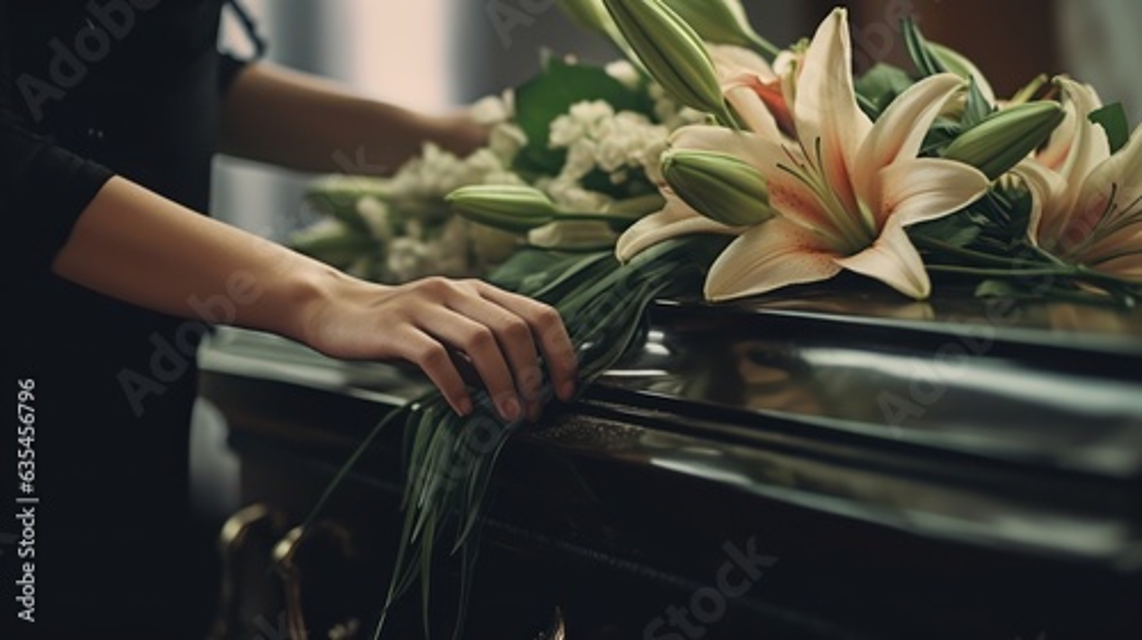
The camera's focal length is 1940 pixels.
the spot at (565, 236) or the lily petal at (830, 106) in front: the lily petal at (830, 106)
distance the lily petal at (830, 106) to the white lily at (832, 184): 43 mm
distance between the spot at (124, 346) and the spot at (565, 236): 362 mm
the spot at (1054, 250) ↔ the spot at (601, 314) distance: 255 mm
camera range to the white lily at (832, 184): 1074 mm
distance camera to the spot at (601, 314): 1115 mm
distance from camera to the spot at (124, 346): 1399 mm
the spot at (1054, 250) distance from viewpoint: 1058 mm
